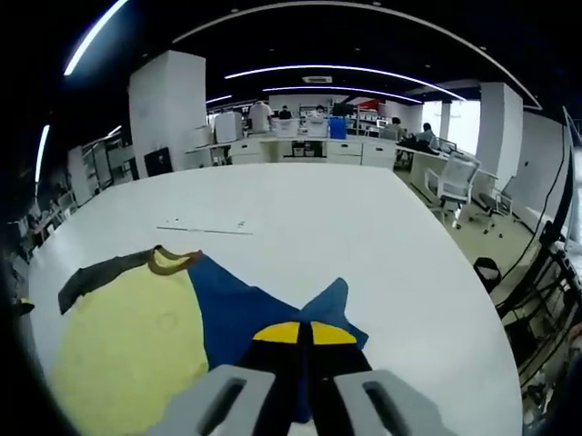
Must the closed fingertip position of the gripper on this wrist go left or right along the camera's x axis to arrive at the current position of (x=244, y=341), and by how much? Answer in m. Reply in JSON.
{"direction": "left", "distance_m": 0.074}

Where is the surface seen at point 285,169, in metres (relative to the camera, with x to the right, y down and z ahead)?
(-0.058, -0.256, 0.745)

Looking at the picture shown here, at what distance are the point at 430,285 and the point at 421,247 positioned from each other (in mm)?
100

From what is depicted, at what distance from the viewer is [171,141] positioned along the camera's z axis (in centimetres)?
202.1

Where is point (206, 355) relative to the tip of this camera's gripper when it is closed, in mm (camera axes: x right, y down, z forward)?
(-113, 80, 32)

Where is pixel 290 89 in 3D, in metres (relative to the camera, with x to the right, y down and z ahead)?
(-0.299, -4.400, 4.678)

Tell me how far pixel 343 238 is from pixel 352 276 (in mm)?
96

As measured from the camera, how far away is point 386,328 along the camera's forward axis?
19.7cm

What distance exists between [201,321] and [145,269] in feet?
0.605

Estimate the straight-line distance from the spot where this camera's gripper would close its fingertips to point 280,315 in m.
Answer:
0.103

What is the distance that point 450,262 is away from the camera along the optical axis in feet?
0.915

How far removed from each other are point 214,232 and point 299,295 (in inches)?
9.29

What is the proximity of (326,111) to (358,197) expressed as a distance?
19.246 feet

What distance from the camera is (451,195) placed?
1518mm

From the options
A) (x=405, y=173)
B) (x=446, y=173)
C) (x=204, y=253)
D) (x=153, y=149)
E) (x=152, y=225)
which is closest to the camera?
(x=204, y=253)

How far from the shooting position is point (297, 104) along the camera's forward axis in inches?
194.93

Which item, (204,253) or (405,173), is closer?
(204,253)

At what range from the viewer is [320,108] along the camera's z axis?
4.970 meters

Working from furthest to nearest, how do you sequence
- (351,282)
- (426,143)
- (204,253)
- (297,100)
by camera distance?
(297,100), (426,143), (204,253), (351,282)

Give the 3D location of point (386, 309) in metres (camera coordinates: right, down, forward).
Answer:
(0.114, 0.101, 0.220)

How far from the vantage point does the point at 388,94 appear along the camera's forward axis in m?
4.418

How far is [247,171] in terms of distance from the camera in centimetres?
75.2

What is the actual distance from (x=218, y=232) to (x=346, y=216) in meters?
0.278

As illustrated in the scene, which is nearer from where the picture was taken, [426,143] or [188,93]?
[426,143]

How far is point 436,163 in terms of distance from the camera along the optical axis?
1.977m

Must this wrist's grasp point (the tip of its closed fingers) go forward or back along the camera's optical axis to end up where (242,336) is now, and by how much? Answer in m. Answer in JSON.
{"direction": "forward", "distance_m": 0.060}

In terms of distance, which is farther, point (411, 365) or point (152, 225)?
point (152, 225)
